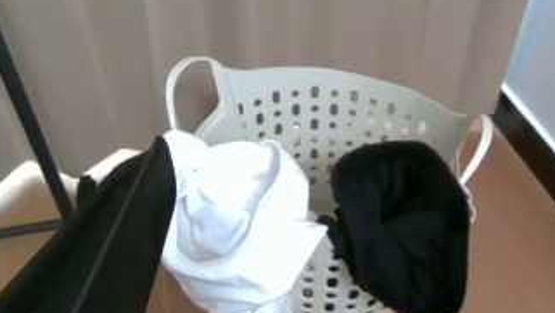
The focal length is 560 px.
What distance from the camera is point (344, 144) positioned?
104.7 cm

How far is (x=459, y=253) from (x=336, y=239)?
146 millimetres

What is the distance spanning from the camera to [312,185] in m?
1.11

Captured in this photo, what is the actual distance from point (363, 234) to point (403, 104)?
14.04 inches

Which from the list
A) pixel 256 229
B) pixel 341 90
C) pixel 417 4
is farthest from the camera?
pixel 417 4

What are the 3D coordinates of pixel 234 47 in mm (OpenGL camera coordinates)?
(-79, 211, -1124)

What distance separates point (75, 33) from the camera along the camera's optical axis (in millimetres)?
1086

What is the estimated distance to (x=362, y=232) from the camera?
646mm

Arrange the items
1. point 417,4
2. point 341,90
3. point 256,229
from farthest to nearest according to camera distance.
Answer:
point 417,4, point 341,90, point 256,229

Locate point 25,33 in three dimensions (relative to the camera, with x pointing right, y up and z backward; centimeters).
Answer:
(-42.0, 20.5, -100.9)

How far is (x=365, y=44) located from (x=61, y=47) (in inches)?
23.15

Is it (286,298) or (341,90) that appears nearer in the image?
(286,298)

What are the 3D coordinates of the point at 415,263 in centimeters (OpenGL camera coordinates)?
(16.9, -13.0, -66.3)

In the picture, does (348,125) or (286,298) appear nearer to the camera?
(286,298)

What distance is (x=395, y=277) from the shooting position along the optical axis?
0.65 m

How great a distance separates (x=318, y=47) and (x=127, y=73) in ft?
1.26

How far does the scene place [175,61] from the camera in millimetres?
1124

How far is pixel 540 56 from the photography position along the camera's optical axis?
115.8cm

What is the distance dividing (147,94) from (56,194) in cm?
28.6

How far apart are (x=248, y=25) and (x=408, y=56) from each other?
0.37 metres

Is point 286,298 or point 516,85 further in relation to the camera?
point 516,85

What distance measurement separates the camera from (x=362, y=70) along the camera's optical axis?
1233 mm

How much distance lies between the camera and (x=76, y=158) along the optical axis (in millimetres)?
1203
